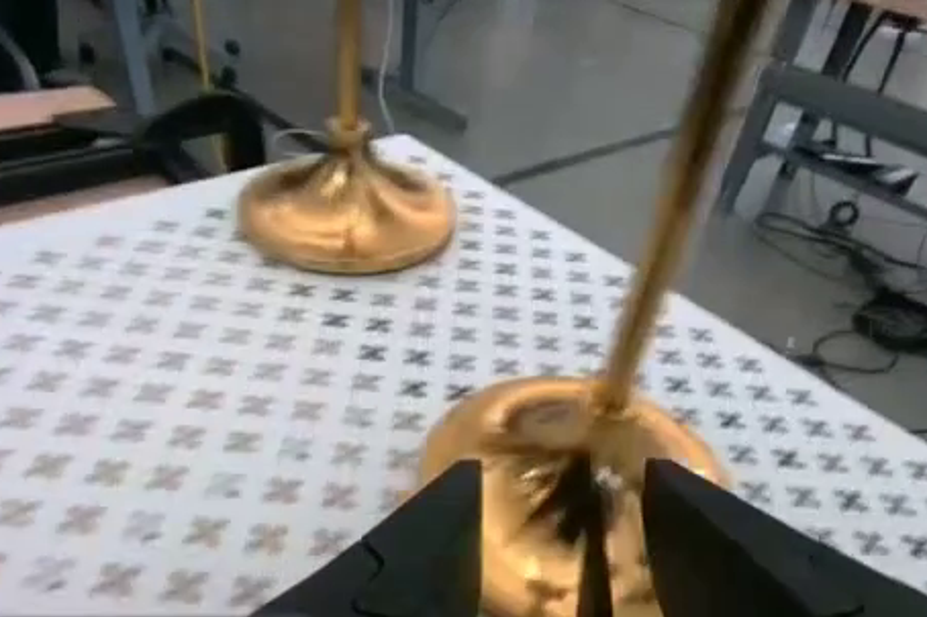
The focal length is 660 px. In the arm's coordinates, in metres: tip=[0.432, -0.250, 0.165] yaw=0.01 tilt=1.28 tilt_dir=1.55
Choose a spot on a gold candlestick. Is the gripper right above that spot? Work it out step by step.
Gold candlestick: pixel (584, 501)
Where the gripper would land: (545, 543)
Gap right in the image: about 0.007 m
Gap up in the image: about 0.007 m
Image right, in the arm's axes = (cos(yaw), sin(yaw)) = (cos(0.01), sin(0.01)) = (1.000, 0.010)
Image up, in the arm's axes = (-sin(yaw), cos(yaw)) = (-0.010, 1.000)
Move = gap right * image right + gap up * image up = 0.007 * (1.000, 0.010) + 0.007 * (-0.010, 1.000) = (0.007, 0.007) m
Target = tip + move = (0.432, -0.250) + (0.007, 0.007) = (0.439, -0.243) m
Distance to move = sqrt(0.007^2 + 0.007^2) = 0.010 m
Lined up (within 0.02 m)? 0.010 < 0.02, so yes
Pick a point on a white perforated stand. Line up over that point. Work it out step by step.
White perforated stand: pixel (107, 438)
Where the gripper would land: (545, 543)
Gap right in the image: about -0.088 m
Gap up in the image: about 0.022 m
Image right, in the arm's axes = (cos(yaw), sin(yaw)) = (cos(0.01), sin(0.01)) = (1.000, 0.010)
Image up, in the arm's axes = (-sin(yaw), cos(yaw)) = (-0.010, 1.000)
Move = gap right * image right + gap up * image up = -0.088 * (1.000, 0.010) + 0.022 * (-0.010, 1.000) = (-0.088, 0.021) m
Target = tip + move = (0.432, -0.250) + (-0.088, 0.021) = (0.344, -0.229) m
Distance to move = sqrt((-0.088)^2 + 0.021^2) = 0.090 m
Lined up already (within 0.02 m)? 0.090 >= 0.02, so no
